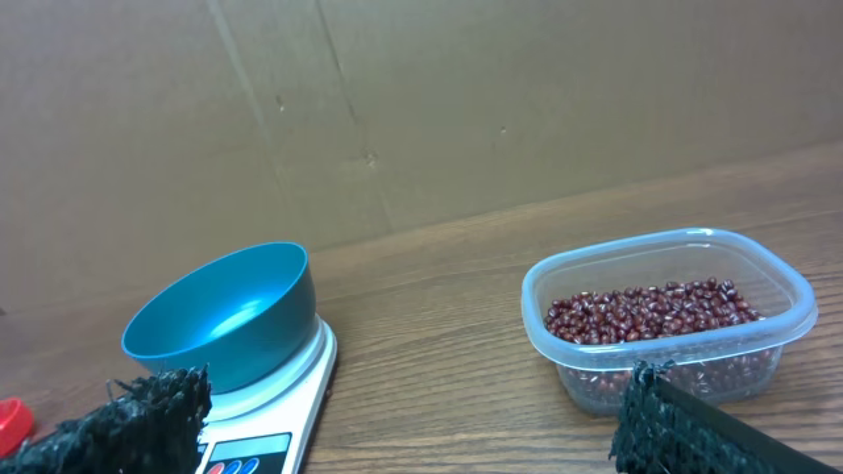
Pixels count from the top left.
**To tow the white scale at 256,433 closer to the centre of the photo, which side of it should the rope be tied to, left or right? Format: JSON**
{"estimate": "right"}

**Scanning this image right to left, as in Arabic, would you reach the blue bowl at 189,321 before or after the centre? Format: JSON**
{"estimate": "after"}

